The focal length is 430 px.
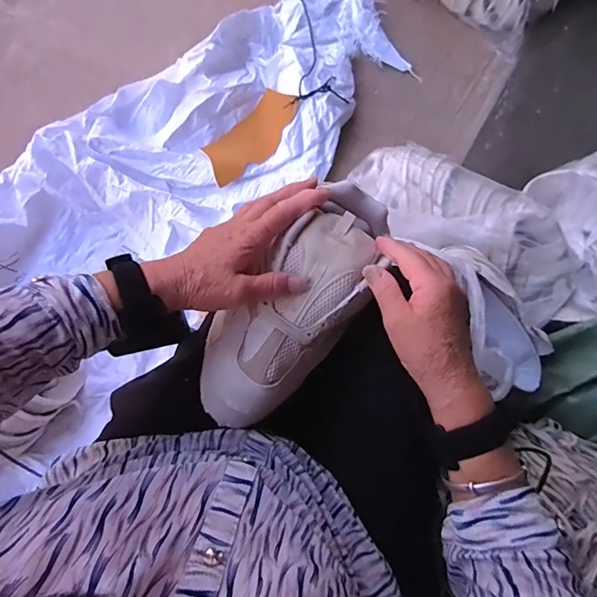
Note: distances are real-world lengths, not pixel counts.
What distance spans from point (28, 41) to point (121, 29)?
21.3cm

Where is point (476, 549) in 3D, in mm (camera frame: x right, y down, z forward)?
(128, 180, 312)

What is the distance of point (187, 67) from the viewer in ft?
2.939

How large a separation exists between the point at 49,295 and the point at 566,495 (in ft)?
2.390

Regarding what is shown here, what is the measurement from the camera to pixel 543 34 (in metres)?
1.034

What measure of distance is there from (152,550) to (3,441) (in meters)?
0.535

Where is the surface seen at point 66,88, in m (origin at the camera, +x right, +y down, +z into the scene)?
(-0.518, -0.468, 0.968)

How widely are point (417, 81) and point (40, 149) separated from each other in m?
0.813

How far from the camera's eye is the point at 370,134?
95.8cm

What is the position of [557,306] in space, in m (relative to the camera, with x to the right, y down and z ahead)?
(0.438, 0.013, 0.734)

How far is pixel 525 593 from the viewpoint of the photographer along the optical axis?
286 millimetres

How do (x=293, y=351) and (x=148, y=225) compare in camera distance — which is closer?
(x=293, y=351)

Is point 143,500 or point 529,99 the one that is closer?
point 143,500

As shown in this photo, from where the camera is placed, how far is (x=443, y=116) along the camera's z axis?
0.981 metres

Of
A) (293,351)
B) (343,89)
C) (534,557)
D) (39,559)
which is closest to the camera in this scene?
(39,559)

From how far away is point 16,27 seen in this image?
1015mm

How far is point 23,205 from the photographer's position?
0.839m

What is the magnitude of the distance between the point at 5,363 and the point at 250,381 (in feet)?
0.577

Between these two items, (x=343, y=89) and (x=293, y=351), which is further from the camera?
(x=343, y=89)

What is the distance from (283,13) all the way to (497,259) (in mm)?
760

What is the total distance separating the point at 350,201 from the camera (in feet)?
1.380

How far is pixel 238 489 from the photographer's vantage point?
1.091ft

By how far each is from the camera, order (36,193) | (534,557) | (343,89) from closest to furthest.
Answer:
(534,557)
(36,193)
(343,89)
